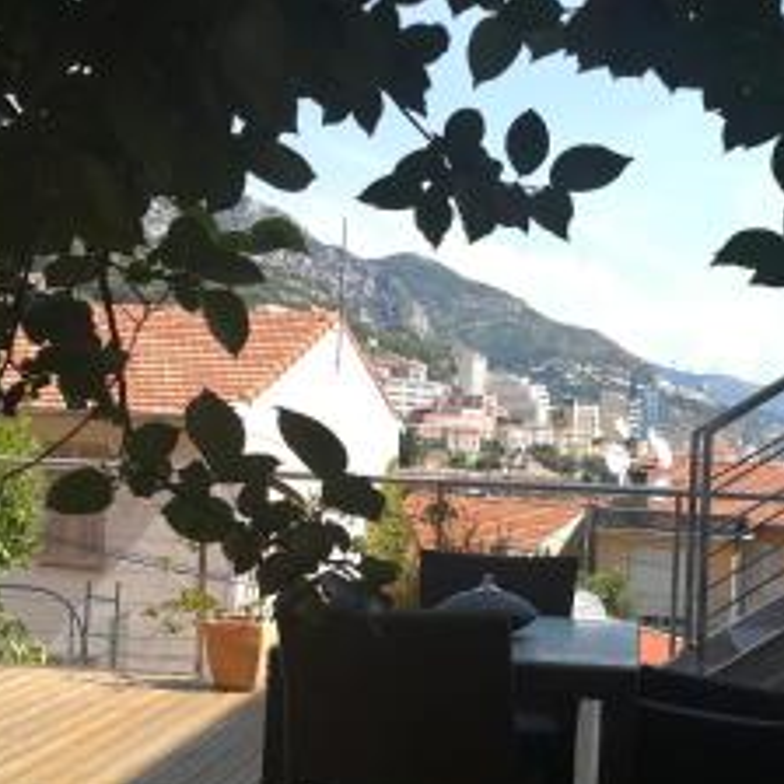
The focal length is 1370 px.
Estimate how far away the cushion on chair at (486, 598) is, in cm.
356.2
